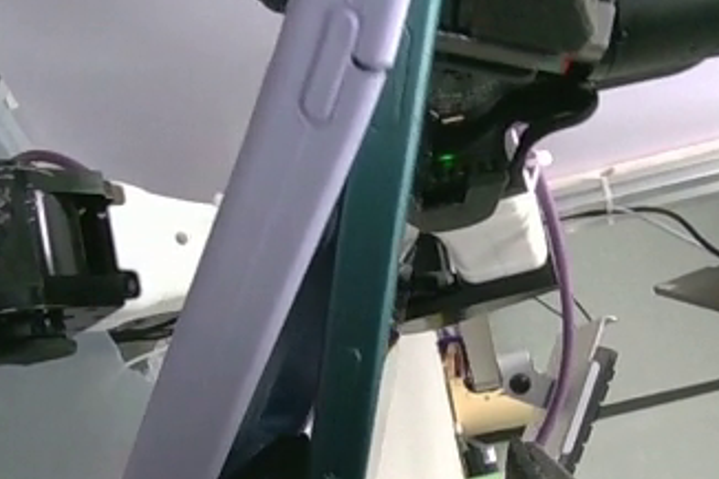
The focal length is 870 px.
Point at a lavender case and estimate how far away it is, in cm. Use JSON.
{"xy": [290, 102], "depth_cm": 9.0}
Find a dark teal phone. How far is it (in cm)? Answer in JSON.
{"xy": [371, 279], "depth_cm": 10.4}
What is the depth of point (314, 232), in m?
0.10
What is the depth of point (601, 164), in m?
0.76
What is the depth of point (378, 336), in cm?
10.6
